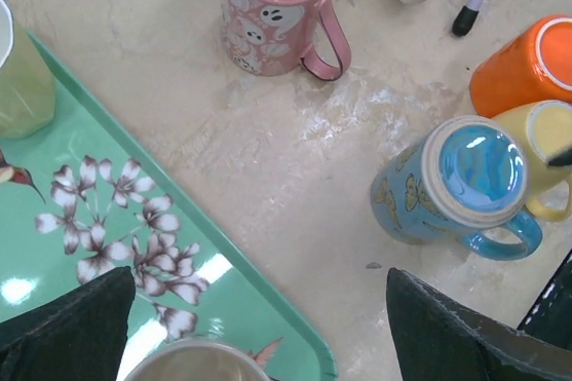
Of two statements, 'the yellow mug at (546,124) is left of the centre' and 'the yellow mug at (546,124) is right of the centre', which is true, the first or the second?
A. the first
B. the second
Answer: B
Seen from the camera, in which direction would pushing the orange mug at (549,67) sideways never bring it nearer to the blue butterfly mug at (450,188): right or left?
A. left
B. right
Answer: B
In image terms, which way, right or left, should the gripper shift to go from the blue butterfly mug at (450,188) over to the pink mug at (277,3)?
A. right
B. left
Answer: B
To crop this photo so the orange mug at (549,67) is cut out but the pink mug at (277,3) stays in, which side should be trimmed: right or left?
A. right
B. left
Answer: A
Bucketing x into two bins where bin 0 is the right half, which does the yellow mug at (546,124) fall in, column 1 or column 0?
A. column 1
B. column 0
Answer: B
